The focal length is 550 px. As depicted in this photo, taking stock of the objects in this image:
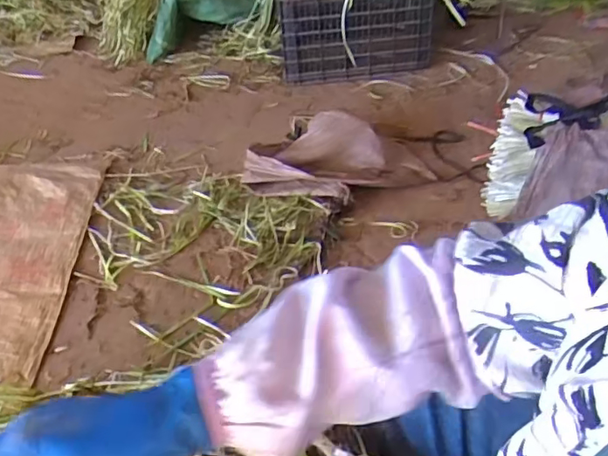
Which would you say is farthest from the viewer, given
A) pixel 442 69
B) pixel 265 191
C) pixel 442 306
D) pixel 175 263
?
pixel 442 69

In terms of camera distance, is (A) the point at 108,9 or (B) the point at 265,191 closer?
(B) the point at 265,191

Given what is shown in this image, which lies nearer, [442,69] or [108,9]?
[442,69]

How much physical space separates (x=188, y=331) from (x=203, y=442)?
2.436 ft

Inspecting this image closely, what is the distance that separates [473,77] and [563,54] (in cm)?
32.3

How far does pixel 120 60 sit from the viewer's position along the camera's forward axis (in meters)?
1.91

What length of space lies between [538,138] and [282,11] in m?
0.93

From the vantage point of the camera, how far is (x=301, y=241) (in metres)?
1.22

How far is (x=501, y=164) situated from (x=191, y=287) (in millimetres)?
682

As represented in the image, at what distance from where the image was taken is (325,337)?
0.34m

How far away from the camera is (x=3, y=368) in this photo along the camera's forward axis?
100.0cm

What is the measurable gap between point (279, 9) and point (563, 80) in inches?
35.10

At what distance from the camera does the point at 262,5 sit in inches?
79.85

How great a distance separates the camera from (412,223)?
47.71 inches

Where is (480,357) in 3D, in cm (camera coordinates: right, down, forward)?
(10.9, 8.0, 34.0)

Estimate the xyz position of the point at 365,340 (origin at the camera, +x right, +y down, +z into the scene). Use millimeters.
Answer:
(38, 69, 336)

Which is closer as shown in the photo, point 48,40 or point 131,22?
point 131,22

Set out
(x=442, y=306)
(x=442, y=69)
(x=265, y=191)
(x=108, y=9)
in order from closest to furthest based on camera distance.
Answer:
1. (x=442, y=306)
2. (x=265, y=191)
3. (x=442, y=69)
4. (x=108, y=9)

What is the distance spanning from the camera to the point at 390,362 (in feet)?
1.09

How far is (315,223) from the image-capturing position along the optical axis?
1.25 m

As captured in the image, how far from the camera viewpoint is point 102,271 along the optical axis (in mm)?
1189

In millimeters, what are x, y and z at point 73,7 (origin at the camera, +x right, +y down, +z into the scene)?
(-893, -856, 2126)

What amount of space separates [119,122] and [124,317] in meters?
0.77
